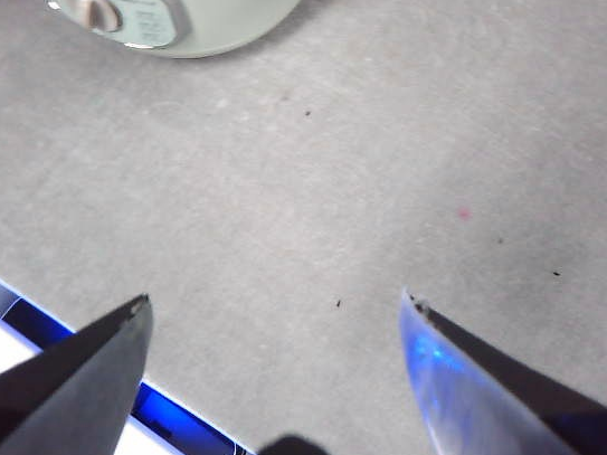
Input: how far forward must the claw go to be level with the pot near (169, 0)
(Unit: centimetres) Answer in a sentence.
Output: The forward distance from the fingertips along the tool axis to the pot near (169, 0) is 26.3 centimetres.
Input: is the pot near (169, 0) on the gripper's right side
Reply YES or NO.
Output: NO
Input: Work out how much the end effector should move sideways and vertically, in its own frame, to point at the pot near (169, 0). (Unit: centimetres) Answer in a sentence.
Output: To line the gripper up with the pot near (169, 0) in its own frame, it should move 7.8 centimetres left and 8.1 centimetres up.
